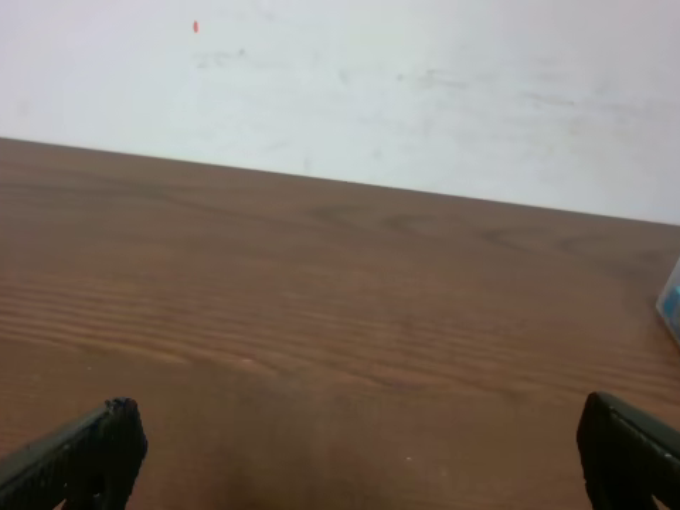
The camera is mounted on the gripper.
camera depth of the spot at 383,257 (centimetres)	47
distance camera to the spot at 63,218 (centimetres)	46
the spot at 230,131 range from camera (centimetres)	59
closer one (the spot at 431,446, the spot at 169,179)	spot at 431,446
